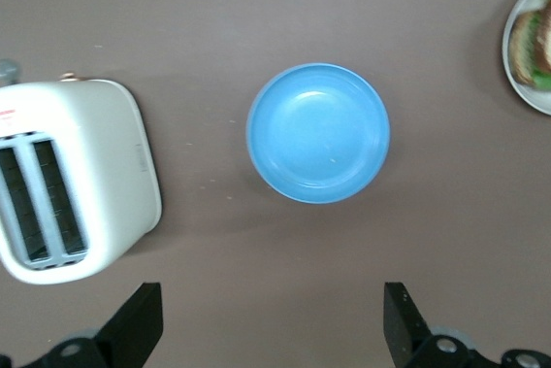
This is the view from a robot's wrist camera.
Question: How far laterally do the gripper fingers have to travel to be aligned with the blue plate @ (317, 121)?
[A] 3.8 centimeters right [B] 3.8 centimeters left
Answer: A

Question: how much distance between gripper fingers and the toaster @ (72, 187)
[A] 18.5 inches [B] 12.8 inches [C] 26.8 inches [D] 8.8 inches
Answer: B

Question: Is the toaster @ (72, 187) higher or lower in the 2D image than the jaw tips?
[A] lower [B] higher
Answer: B

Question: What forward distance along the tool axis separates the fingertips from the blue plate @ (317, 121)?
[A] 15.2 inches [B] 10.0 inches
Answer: A

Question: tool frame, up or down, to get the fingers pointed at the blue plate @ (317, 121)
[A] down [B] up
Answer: B

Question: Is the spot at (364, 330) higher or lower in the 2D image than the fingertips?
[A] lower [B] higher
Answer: A

